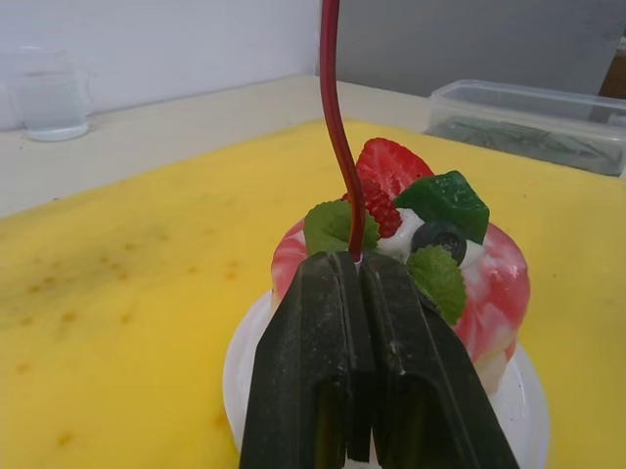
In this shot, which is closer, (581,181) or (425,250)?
(425,250)

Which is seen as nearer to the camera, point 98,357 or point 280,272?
point 280,272

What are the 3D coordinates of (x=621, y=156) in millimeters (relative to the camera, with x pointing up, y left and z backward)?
(73, -297, -365)

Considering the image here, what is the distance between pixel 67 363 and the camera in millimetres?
171

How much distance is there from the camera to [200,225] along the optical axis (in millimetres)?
270

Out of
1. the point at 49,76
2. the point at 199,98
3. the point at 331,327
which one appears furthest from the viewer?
the point at 199,98

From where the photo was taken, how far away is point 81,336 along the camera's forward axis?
185 mm

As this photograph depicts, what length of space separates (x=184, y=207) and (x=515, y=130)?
343 mm

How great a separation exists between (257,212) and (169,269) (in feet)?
0.264

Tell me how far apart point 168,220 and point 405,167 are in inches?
7.87

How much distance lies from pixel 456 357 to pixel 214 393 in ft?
0.404

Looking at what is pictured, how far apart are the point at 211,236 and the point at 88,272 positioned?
75 mm

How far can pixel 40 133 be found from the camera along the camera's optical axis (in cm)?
45.6

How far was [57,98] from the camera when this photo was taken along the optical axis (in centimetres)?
45.5

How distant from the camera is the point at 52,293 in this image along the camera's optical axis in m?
0.210

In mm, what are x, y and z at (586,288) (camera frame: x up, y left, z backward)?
(-31, -153, -212)

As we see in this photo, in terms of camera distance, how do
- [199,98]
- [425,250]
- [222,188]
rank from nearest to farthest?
[425,250] → [222,188] → [199,98]

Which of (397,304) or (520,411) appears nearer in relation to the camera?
(397,304)

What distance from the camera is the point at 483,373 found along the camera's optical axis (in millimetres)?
120

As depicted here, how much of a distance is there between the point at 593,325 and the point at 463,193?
5.31 inches

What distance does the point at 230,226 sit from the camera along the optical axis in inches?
10.56

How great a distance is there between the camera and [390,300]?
70 millimetres

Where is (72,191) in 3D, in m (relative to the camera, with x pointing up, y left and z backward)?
(0.037, 0.215, -0.343)
